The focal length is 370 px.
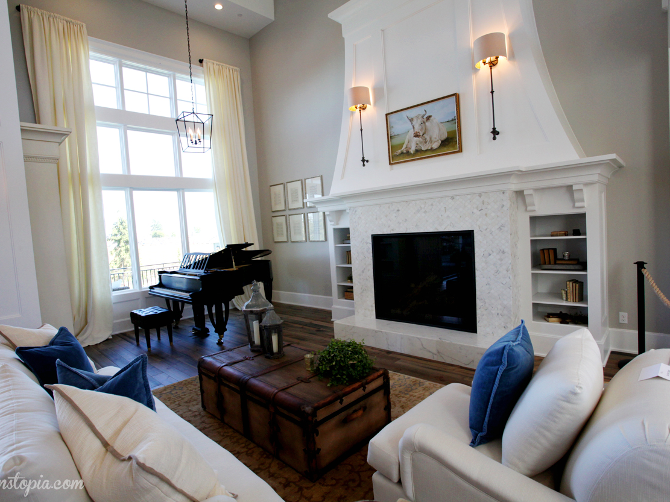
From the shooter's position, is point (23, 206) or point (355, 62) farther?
point (355, 62)

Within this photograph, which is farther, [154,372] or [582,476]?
[154,372]

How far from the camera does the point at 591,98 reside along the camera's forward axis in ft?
11.8

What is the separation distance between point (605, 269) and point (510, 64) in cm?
221

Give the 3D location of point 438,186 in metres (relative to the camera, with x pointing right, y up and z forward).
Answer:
(1.10, 0.69, 3.93)

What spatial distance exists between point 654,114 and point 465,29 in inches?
75.7

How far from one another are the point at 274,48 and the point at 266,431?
6545mm

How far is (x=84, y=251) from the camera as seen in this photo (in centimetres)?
495

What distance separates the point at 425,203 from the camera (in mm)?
4115

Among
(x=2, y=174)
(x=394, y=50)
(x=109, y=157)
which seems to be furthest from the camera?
(x=109, y=157)

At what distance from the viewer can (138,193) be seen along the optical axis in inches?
227

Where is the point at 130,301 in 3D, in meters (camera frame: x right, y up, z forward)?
(-3.14, -0.78, 5.58)

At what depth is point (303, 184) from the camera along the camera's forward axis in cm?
640

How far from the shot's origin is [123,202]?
222 inches

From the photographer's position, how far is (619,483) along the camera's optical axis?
0.89m

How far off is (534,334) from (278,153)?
16.7ft

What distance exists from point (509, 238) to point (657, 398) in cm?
273

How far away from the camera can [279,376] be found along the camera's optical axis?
232 cm

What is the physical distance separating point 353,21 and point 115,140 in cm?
389

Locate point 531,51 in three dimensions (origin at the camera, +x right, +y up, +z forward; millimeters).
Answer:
(1877, 1908, 3522)

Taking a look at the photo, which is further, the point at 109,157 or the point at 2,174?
the point at 109,157

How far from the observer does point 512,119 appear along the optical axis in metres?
3.67

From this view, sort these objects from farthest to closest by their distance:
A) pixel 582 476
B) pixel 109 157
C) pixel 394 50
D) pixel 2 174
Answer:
pixel 109 157 > pixel 394 50 > pixel 2 174 > pixel 582 476
